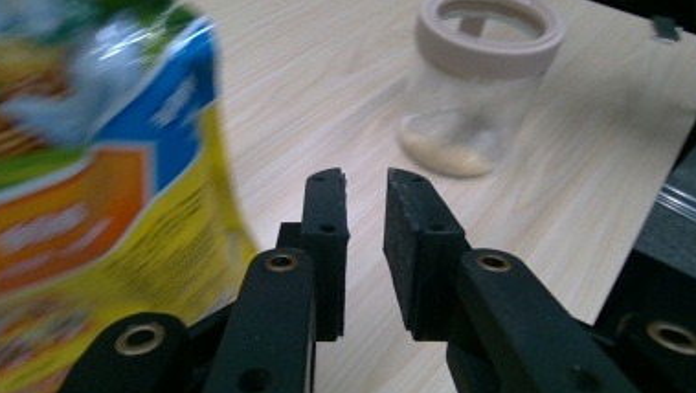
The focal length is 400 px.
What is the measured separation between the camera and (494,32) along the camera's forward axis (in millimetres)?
253

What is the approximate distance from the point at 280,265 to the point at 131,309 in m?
0.092

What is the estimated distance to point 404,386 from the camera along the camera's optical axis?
0.186 metres

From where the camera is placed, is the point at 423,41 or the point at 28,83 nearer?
the point at 28,83

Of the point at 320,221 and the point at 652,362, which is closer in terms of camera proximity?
the point at 652,362

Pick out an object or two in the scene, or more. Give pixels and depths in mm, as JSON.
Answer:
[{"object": "snack bag", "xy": [67, 168], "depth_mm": 95}]

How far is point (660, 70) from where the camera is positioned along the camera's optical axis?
0.376 m

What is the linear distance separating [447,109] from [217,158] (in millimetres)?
148

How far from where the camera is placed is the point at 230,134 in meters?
0.292

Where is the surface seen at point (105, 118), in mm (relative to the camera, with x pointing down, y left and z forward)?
(-20, 62, 100)

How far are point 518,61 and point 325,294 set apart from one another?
184 millimetres

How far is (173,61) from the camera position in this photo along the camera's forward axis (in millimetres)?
111

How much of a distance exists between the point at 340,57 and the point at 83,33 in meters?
0.288

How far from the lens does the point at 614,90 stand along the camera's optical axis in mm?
351

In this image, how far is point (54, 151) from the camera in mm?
92

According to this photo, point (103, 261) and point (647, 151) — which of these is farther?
point (647, 151)

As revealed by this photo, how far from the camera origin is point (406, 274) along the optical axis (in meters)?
0.088

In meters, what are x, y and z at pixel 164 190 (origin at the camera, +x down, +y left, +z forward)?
(-0.002, 0.057, 0.122)
